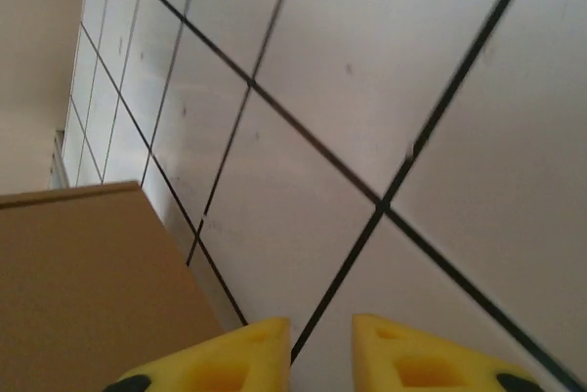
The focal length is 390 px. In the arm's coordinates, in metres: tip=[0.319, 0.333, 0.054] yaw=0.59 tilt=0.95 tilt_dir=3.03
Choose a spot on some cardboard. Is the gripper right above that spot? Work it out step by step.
Cardboard: pixel (78, 287)
Where the gripper would land: (415, 309)
Offset right in the picture ≈ -0.151 m
Offset up in the picture ≈ -0.001 m
Picture right, in the arm's axes = (cos(yaw), sin(yaw)) = (cos(0.59), sin(0.59)) = (0.831, 0.556)
Picture up, in the arm's axes = (-sin(yaw), cos(yaw)) = (-0.556, 0.831)
Move = offset right × picture right + offset up × picture up = -0.151 × (0.831, 0.556) + (-0.001) × (-0.556, 0.831) = (-0.125, -0.085) m
Goal = tip + move = (0.319, 0.333) + (-0.125, -0.085) = (0.194, 0.248) m
Length of the move = √((-0.125)² + (-0.085)²) = 0.151 m
Lined up (within 0.02 m)? 0.151 ≥ 0.02, so no
